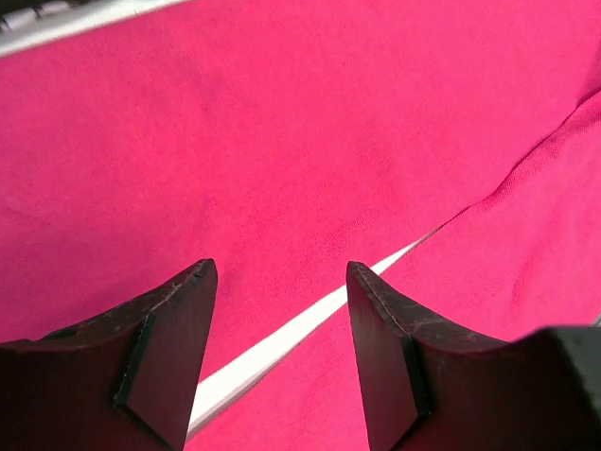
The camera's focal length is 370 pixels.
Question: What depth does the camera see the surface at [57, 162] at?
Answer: 0.193 m

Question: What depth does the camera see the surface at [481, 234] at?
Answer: 0.338 m

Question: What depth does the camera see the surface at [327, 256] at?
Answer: 0.268 m

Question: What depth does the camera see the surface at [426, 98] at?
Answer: 0.301 m

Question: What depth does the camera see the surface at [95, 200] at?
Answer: 0.202 m

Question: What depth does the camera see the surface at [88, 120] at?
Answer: 0.198 m

